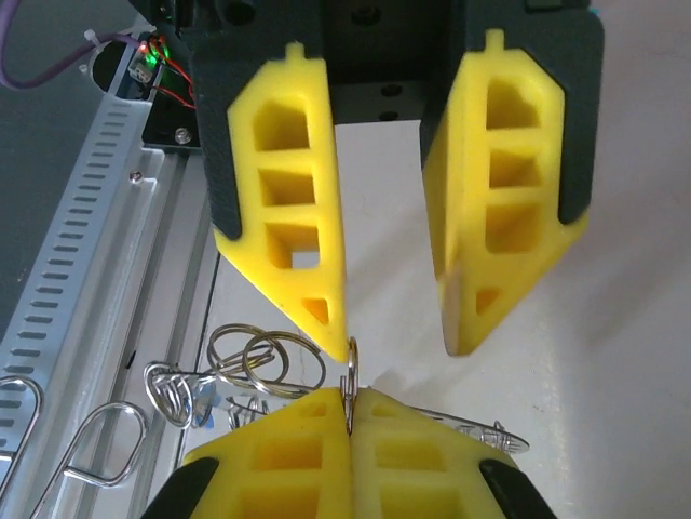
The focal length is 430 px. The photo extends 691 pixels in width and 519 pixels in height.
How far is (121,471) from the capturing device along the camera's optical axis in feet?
0.822

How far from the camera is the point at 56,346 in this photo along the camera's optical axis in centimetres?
28.0

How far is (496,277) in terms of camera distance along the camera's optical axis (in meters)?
0.087

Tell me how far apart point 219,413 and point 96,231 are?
16.7cm

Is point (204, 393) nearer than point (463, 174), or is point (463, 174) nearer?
point (463, 174)

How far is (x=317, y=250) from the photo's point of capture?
0.099m

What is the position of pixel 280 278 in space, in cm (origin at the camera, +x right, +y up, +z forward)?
(-1.3, -0.4, 8.7)

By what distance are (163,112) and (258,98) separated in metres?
0.319

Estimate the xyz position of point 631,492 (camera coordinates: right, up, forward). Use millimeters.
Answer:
(178, -144, 260)

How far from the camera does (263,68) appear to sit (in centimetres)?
8.2

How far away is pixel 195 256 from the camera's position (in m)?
0.314

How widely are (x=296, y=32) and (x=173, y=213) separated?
0.275 meters

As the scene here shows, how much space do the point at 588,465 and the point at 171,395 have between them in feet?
0.874

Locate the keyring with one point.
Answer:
(349, 378)

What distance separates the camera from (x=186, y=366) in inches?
10.99

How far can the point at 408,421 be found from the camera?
76 millimetres

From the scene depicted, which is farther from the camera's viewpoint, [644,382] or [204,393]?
[644,382]

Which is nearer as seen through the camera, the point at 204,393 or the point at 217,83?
the point at 217,83
